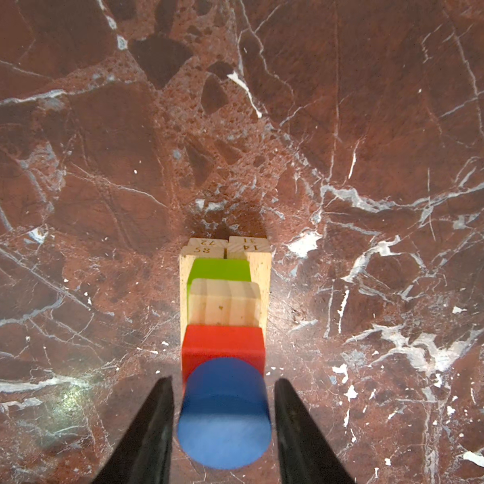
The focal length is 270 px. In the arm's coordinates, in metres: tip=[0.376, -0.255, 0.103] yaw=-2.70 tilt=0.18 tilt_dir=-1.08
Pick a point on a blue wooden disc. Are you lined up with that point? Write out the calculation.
Blue wooden disc: at (224, 414)
Spot straight below the gripper: (224, 399)
Offset right in the picture ≈ 0.000 m
Offset up in the picture ≈ 0.004 m
Picture right, in the arm's axes = (cos(yaw), sin(yaw)) = (cos(-2.70), sin(-2.70)) = (-0.904, -0.427)
Picture up, in the arm's axes = (-sin(yaw), cos(yaw)) = (0.427, -0.904)
Move = offset right * picture right + offset up * picture up = 0.000 * (-0.904, -0.427) + 0.004 * (0.427, -0.904) = (0.002, -0.004) m
Target = tip + move = (0.376, -0.255) + (0.002, -0.004) = (0.378, -0.259) m
Length of the move = sqrt(0.002^2 + (-0.004)^2) = 0.004 m
Lined up (within 0.02 m)? 0.004 < 0.02, so yes
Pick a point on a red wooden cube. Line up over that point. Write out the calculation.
Red wooden cube: at (221, 343)
Spot straight below the gripper: (224, 399)
Offset right in the picture ≈ -0.001 m
Offset up in the picture ≈ 0.014 m
Picture right, in the arm's axes = (cos(yaw), sin(yaw)) = (cos(-2.70), sin(-2.70)) = (-0.904, -0.427)
Picture up, in the arm's axes = (-sin(yaw), cos(yaw)) = (0.427, -0.904)
Move = offset right * picture right + offset up * picture up = -0.001 * (-0.904, -0.427) + 0.014 * (0.427, -0.904) = (0.007, -0.012) m
Target = tip + move = (0.376, -0.255) + (0.007, -0.012) = (0.383, -0.267) m
Length of the move = sqrt(0.007^2 + (-0.012)^2) = 0.014 m
Lined up already (within 0.02 m)? 0.014 < 0.02, so yes
